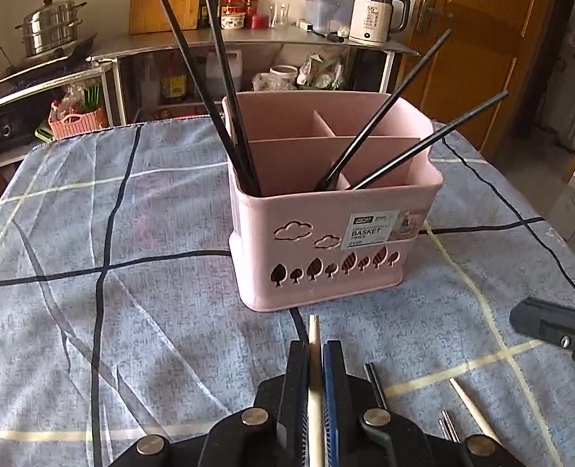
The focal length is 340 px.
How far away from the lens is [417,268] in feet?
0.995

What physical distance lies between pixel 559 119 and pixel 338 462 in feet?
13.239

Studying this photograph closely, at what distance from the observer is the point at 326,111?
26.1 centimetres

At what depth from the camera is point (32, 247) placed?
0.291 m

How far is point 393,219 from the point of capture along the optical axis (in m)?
0.234

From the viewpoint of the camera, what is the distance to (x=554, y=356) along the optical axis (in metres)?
0.228

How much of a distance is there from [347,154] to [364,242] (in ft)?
0.219

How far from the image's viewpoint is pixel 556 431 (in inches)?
6.87

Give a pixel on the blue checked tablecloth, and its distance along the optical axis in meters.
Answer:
(157, 345), 0.228 meters

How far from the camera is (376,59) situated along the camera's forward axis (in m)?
1.283

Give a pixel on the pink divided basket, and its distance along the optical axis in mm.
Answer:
(322, 263), 249 mm

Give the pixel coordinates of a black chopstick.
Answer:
(376, 381)

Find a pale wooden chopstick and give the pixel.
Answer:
[317,427]

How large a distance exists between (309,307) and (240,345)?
2.53 inches

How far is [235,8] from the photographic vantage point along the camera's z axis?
1211 mm

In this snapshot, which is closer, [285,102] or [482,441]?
[482,441]

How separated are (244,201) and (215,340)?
0.356ft

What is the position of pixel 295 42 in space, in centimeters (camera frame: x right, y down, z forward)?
(1.5, -65.9, 102.9)

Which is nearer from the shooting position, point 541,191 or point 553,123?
point 541,191

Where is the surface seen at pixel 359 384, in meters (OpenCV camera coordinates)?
(0.021, 0.044, 0.090)

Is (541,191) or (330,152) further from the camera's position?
(541,191)
